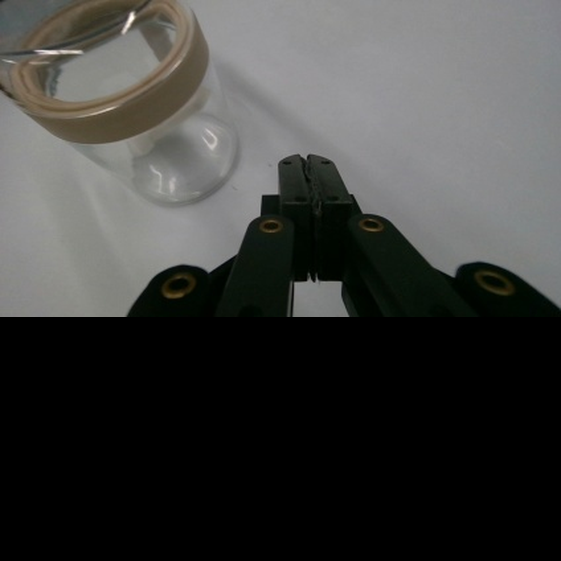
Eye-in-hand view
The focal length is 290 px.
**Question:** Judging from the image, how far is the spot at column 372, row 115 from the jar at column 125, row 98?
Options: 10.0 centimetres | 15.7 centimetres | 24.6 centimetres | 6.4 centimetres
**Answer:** 15.7 centimetres

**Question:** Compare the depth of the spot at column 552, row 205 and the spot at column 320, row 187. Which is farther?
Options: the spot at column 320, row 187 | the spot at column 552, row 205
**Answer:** the spot at column 552, row 205

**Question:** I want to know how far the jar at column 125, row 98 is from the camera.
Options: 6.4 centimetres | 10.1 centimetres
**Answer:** 10.1 centimetres

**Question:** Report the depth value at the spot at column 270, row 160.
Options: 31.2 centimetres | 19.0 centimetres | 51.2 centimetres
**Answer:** 19.0 centimetres

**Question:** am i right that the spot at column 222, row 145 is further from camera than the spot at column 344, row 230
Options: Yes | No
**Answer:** Yes

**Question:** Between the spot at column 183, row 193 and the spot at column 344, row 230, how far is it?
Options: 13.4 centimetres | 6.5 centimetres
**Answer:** 13.4 centimetres

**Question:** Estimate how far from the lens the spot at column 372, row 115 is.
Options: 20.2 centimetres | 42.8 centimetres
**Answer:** 20.2 centimetres

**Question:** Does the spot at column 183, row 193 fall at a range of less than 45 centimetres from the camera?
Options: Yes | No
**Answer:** Yes

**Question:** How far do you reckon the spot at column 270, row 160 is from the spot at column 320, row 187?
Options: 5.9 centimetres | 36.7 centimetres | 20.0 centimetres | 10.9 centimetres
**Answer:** 10.9 centimetres

